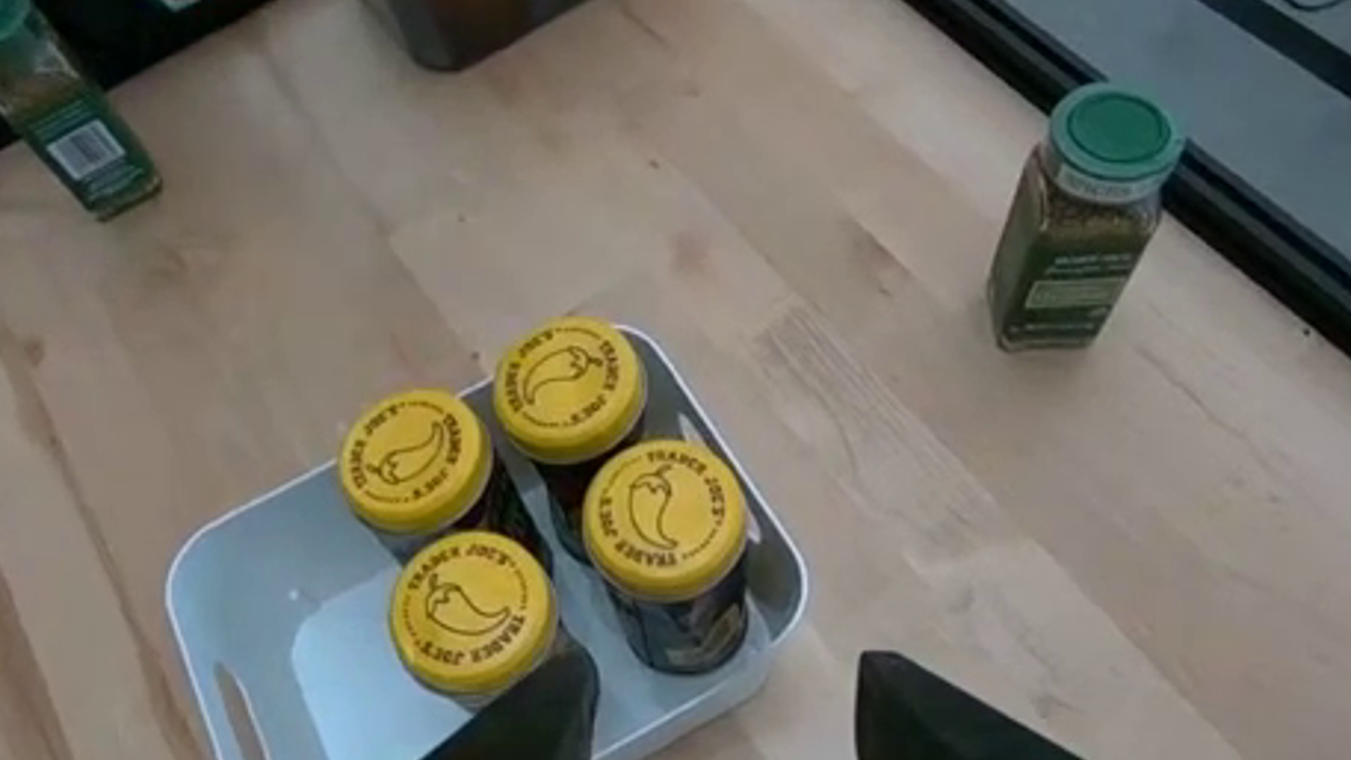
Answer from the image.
Q: Roughly how far is the white tray at (314, 705) from the green-lidded spice jar at (1083, 217) in the actual scene (inches)? A rough figure will do.
A: 14 inches
Q: Judging by the image, how wide do you think the lid at (572, 397) is (inches)? A rough figure will do.
A: 2 inches
Q: From this vantage point, how far off is the green-lidded spice jar at (1083, 217) (inches)? A rough figure will do.
A: 13 inches
Q: What's the camera's distance to the lid at (572, 397) (inches)? A rough figure will do.
A: 12 inches
